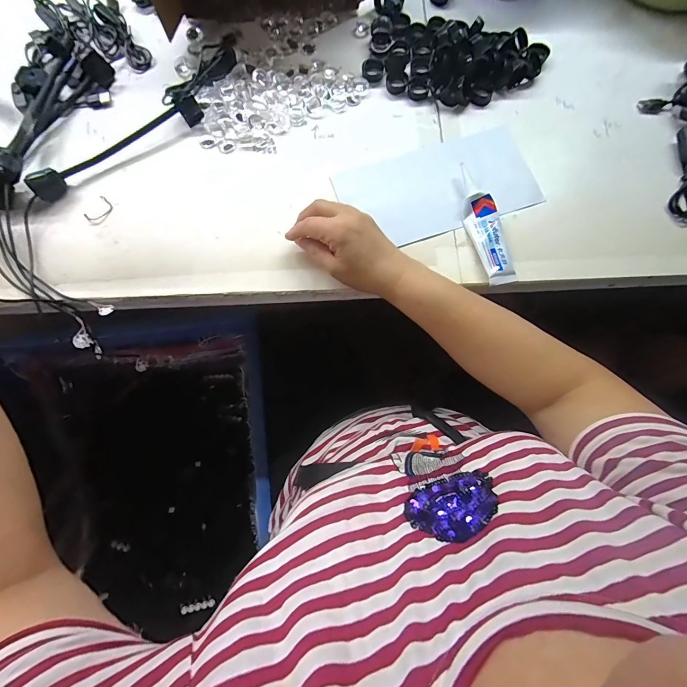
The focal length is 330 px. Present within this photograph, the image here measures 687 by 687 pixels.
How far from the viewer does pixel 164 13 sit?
40.0 centimetres

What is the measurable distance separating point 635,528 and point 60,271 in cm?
55.7

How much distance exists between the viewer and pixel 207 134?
41.1cm

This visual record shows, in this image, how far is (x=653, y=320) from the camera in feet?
1.717

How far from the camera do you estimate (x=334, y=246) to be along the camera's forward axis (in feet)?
1.052

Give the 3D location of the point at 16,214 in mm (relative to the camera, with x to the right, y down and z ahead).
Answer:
(-380, -150, 379)

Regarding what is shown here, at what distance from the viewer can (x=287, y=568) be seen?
216 millimetres

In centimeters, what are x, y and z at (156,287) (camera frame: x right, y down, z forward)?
(-20.9, -6.3, 36.4)

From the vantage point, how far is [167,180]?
0.402 m

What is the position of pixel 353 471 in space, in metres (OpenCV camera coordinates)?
(0.009, 0.111, 0.283)

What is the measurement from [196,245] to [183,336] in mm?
335

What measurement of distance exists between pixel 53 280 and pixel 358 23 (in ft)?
1.680

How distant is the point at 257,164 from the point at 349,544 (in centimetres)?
41.8

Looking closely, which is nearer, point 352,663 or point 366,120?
point 352,663

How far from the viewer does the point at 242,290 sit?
36.8 centimetres

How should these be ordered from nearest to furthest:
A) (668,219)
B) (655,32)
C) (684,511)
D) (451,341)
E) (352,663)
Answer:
(352,663) → (684,511) → (451,341) → (668,219) → (655,32)

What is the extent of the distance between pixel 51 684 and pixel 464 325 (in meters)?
0.356

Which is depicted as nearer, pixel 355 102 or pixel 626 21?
pixel 355 102

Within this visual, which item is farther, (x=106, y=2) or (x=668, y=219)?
(x=106, y=2)

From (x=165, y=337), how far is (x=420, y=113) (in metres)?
0.590

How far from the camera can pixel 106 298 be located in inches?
14.21

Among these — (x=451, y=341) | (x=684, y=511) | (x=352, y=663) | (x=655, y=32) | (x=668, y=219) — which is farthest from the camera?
(x=655, y=32)

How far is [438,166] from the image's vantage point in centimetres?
40.2
